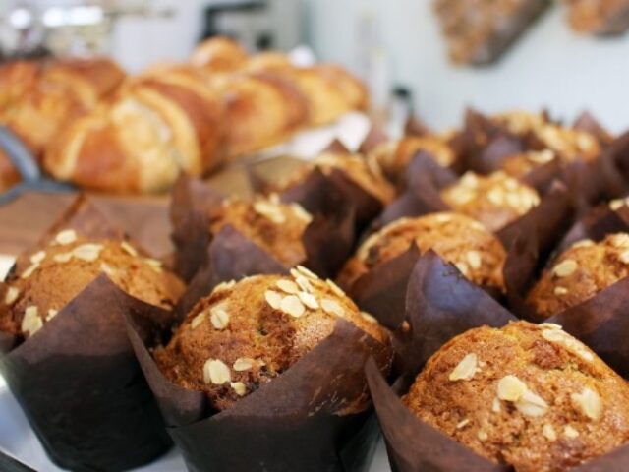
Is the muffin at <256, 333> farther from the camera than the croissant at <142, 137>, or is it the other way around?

The croissant.

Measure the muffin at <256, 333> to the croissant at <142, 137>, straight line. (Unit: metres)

0.382 m.

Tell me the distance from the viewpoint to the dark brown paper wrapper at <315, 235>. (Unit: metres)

0.538 m.

